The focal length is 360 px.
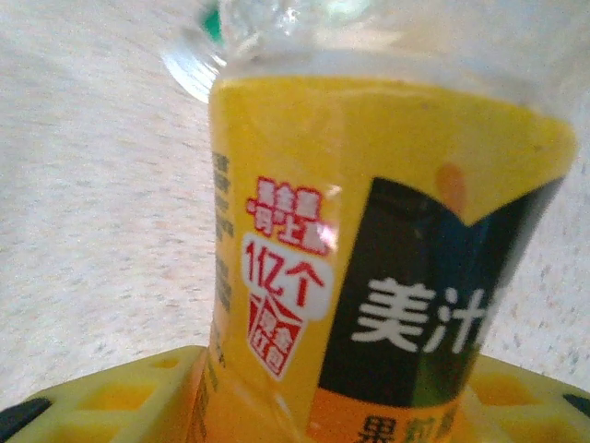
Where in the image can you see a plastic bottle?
(369, 249)

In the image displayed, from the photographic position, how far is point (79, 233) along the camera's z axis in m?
0.27

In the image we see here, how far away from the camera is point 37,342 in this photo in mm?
284

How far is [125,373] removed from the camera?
72mm

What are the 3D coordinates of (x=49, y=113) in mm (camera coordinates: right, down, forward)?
(-198, -89, 286)

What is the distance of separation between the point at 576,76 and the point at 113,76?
0.968 ft

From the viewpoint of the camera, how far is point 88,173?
0.27 m

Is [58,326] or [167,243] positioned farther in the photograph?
[58,326]

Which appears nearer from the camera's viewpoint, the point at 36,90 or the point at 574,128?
the point at 574,128

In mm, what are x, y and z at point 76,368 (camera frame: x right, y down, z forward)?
(-167, 109, 271)

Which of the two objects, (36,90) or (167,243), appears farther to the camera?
(36,90)

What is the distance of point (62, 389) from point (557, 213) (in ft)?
0.71

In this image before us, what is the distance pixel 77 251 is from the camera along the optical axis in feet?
0.90

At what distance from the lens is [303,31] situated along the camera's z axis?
180 mm

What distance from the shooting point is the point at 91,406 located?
6.4 cm

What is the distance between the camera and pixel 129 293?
259 millimetres

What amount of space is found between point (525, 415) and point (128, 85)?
29.4 centimetres

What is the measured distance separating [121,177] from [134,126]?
38 millimetres
